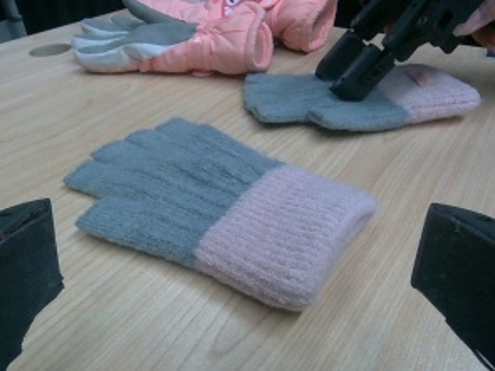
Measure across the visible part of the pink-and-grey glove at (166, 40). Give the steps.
Physical span ≈ 19.8 cm
Edges: (72, 44), (270, 37)
Apparent span = √((270 − 72)² + (44 − 37)²) = 198 px
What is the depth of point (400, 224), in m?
0.181
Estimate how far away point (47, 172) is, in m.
0.232
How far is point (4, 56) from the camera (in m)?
0.425
